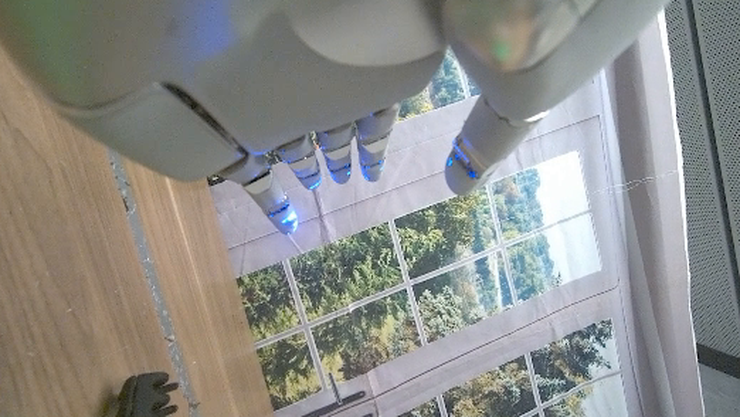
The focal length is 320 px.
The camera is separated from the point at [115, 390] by 0.183 meters.
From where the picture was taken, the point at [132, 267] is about 0.231 meters away.
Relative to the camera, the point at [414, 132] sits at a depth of 0.563 meters.
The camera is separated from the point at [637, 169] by 0.652 meters.
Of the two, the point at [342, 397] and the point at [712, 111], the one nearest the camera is the point at [342, 397].
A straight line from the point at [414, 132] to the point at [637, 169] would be 0.449 meters long.
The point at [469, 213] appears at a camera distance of 0.599 meters.
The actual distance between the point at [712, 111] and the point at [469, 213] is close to 1.075 meters.
